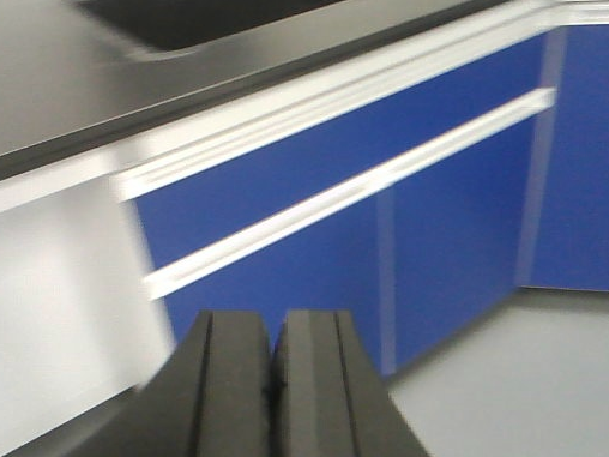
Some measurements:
Operator: What depth does the camera see point [397, 160] at?
Robot: 0.881 metres.
Operator: Estimate how far from the lens point [98, 358] is.
Robot: 1.104 metres.
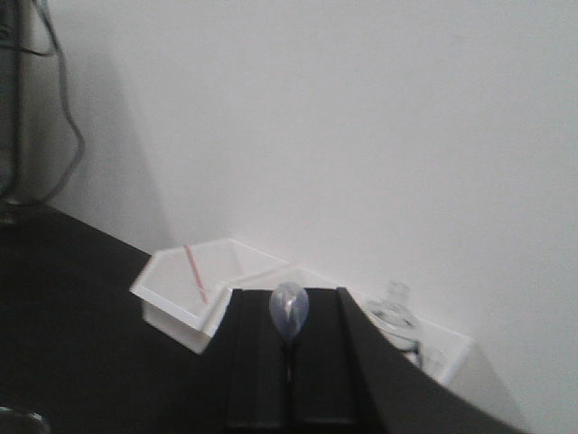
Operator: What depth does the camera see point [381, 21] at?
Robot: 0.727 metres.
Operator: Estimate how far from the lens point [49, 96] is.
Robot: 1.236 metres.
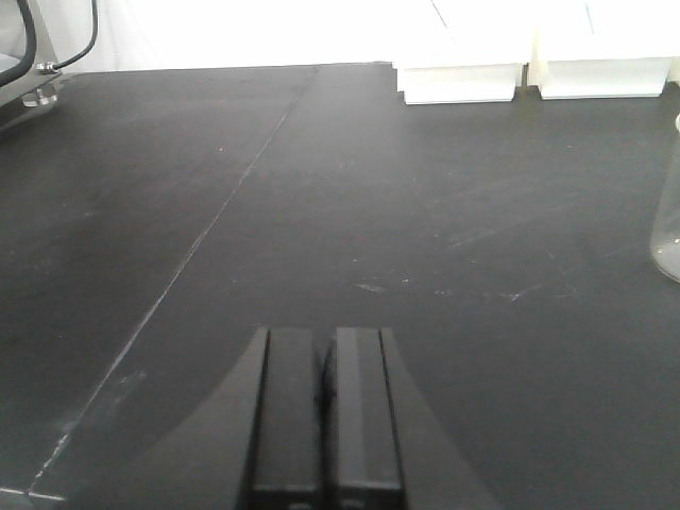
Operator: What depth does the camera see point [404, 254] at?
Robot: 0.384 metres.
Operator: Estimate how far from the lens point [327, 135] is.
Robot: 0.602 metres.
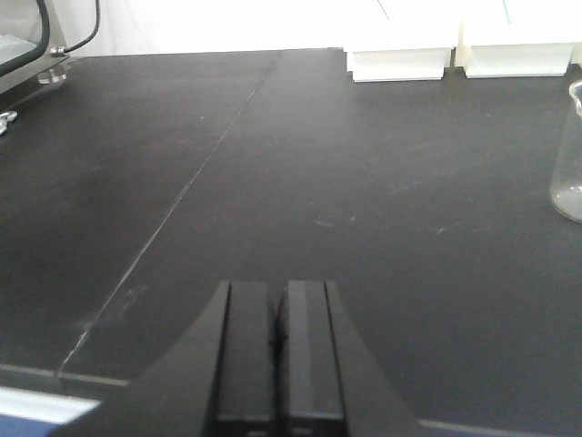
Operator: What depth does the camera see point [113, 177] at?
Robot: 0.500 metres.
Operator: Estimate how far from the lens point [210, 102] is.
Robot: 0.680 metres.
